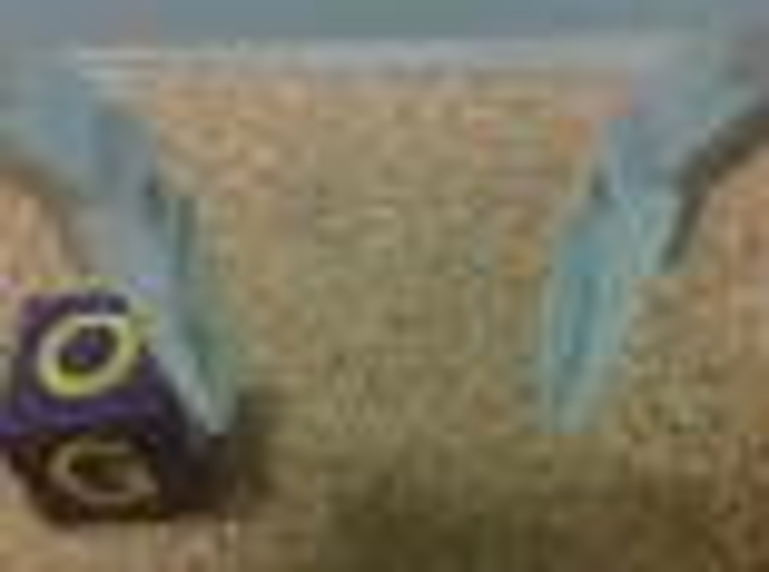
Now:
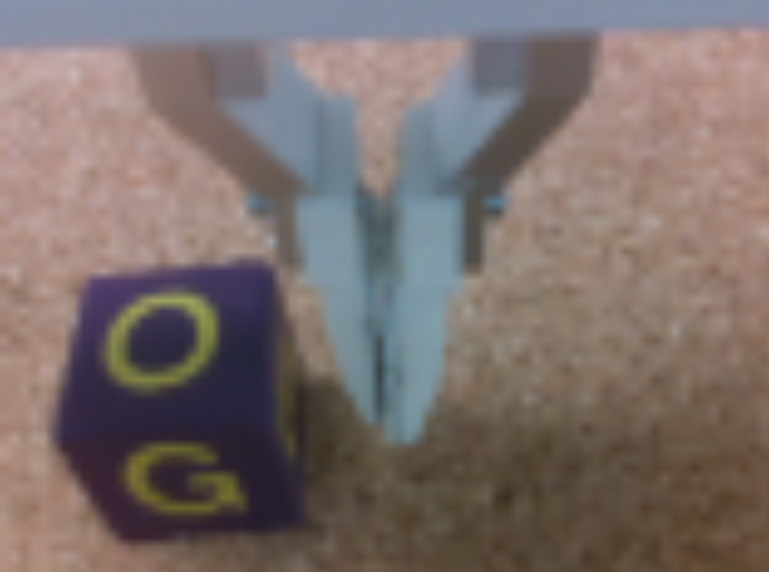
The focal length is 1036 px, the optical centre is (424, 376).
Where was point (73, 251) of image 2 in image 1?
[27, 274]
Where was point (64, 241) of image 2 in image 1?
[21, 266]
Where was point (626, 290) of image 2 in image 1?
[502, 316]
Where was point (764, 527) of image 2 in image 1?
[596, 514]
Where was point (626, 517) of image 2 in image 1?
[482, 506]
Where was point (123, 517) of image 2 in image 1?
[53, 508]
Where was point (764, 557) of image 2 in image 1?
[593, 538]
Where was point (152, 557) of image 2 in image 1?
[77, 540]
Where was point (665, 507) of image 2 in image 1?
[516, 498]
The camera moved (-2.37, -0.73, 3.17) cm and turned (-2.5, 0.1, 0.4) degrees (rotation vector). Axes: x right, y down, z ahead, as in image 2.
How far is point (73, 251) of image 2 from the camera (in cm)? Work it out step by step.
Same point in image 1: (27, 274)
Lens distortion: small
Corrected for the turn = (27, 274) rotated by (2.5, -0.1, -0.4) degrees = (22, 231)
Parallax in x = 22 - 73 = -51 px
Pixels from centre = 22 - 424 = -402 px
Depth = (focal length * move right - pixels from centre * move ahead) / parallax = (1036 * (-2.37) - (-402) * 3.17) / (-51) = (-2455.32 - (-1274.34)) / (-51) = -1180.98 / (-51) = 23.2 cm
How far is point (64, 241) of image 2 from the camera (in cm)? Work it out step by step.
Same point in image 1: (21, 266)
Lens distortion: small
Corrected for the turn = (21, 266) rotated by (2.5, -0.1, -0.4) degrees = (16, 223)
Parallax in x = 16 - 64 = -48 px
Pixels from centre = 16 - 424 = -408 px
Depth = (focal length * move right - pixels from centre * move ahead) / parallax = (1036 * (-2.37) - (-408) * 3.17) / (-48) = (-2455.32 - (-1293.36)) / (-48) = -1161.96 / (-48) = 24.2 cm
